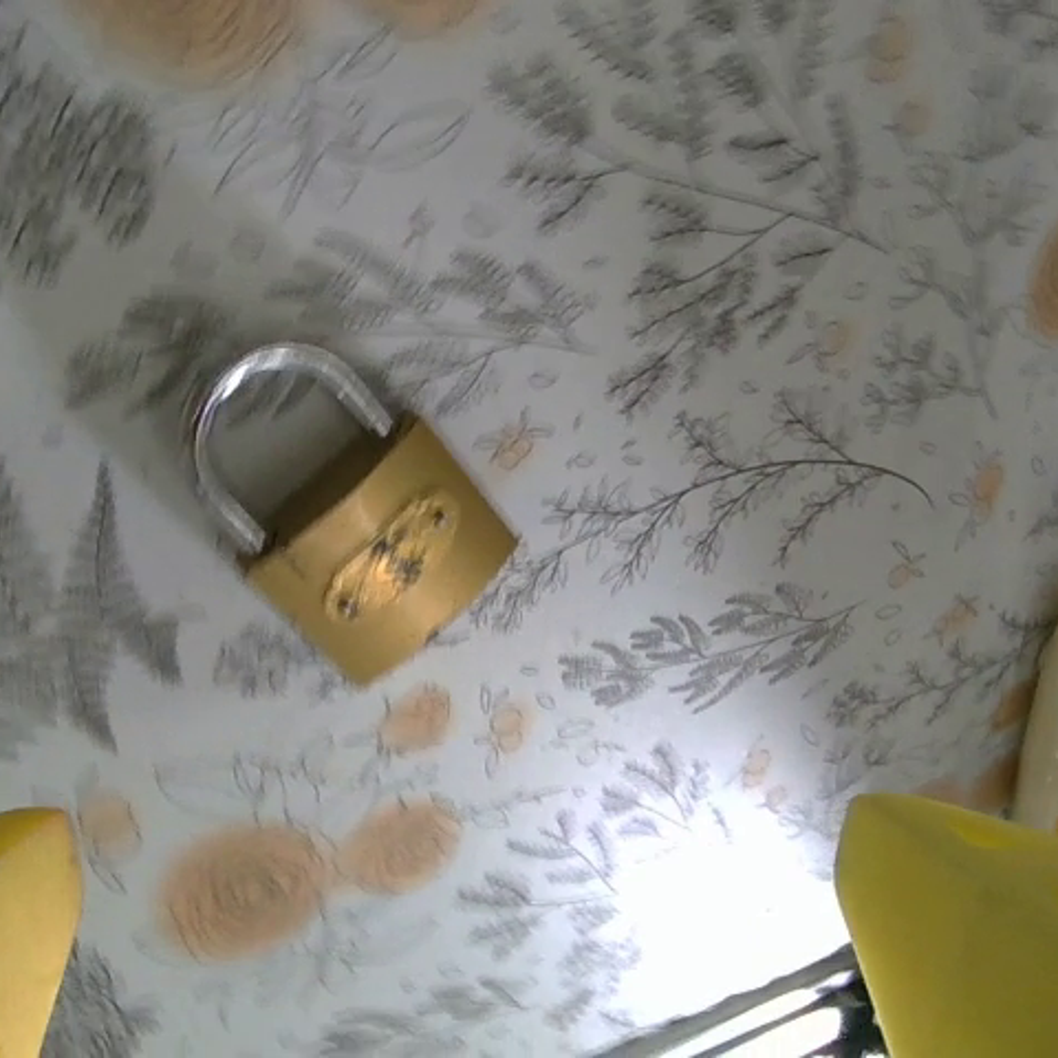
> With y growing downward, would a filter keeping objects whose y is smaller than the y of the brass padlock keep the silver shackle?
Yes.
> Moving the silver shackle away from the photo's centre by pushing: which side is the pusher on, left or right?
Right.
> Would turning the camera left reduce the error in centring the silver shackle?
Yes.
